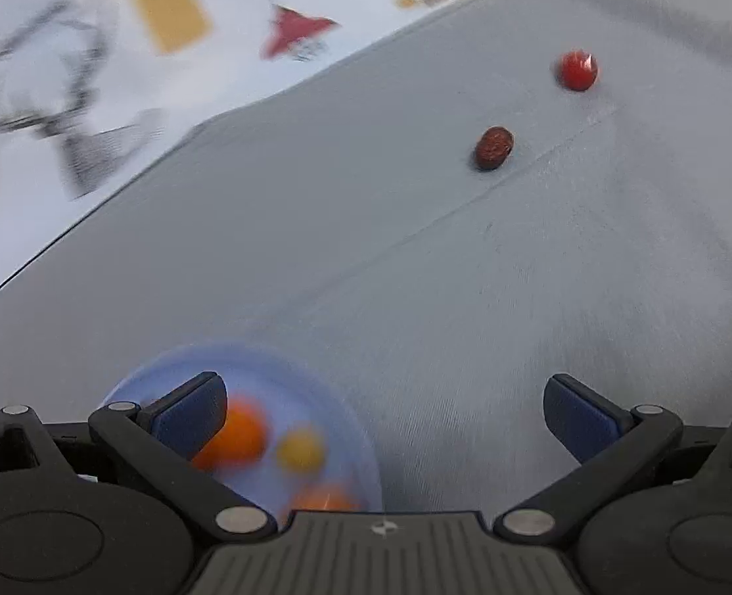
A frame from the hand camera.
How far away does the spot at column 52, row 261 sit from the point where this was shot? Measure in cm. 38.1
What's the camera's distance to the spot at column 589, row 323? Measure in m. 0.248
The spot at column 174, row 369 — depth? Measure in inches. 10.8
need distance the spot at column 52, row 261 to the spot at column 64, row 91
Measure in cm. 18.7
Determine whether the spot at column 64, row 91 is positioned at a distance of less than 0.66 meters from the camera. Yep
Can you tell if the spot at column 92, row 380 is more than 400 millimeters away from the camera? Nope
